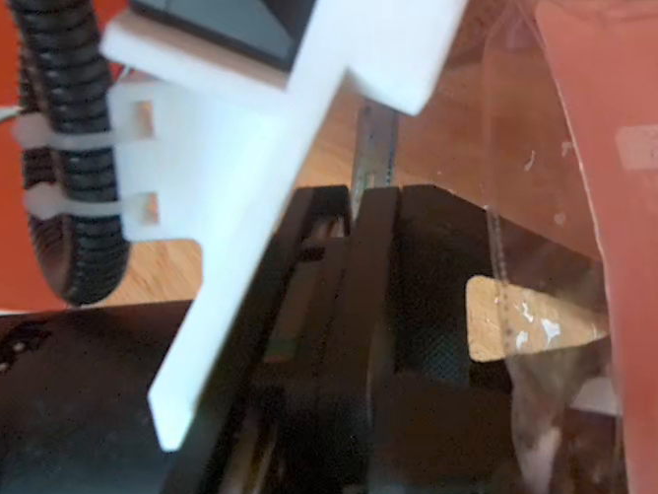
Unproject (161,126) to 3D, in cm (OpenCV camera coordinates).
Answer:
(-2.5, -1.8, 11.6)

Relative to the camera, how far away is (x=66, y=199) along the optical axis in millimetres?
128

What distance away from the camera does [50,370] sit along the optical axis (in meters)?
0.147

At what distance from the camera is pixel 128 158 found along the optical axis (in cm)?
12.0

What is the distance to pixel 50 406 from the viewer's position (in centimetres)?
14.3

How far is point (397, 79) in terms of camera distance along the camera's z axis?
0.096m

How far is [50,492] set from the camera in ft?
0.451

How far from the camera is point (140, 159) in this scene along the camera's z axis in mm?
120

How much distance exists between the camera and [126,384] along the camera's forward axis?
14.1cm

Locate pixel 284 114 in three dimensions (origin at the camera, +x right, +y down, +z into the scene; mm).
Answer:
(-6, -18, 101)

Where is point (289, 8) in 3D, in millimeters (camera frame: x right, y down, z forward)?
(-5, -31, 95)

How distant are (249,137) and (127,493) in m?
0.061

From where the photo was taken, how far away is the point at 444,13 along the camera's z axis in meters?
0.091
